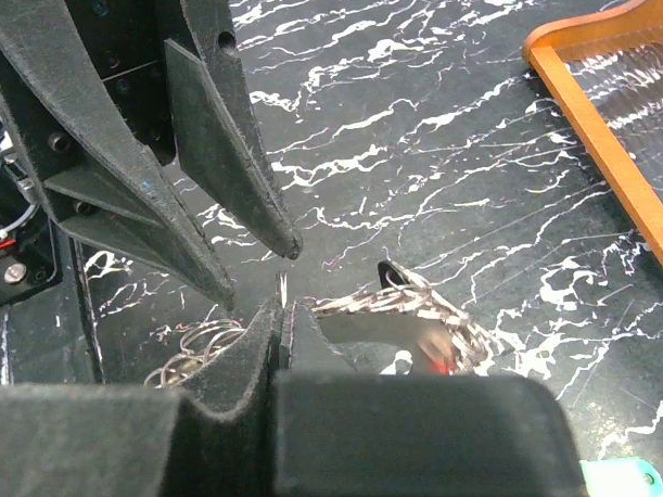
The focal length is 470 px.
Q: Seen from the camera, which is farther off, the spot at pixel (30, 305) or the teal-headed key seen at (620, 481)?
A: the spot at pixel (30, 305)
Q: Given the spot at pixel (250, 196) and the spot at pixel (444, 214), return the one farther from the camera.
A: the spot at pixel (444, 214)
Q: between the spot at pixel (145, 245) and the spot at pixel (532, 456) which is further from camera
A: the spot at pixel (145, 245)
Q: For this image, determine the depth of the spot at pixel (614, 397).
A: 29.0 cm
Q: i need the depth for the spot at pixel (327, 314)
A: 15.8 cm
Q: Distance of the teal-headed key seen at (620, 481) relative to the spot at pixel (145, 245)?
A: 27.7 cm
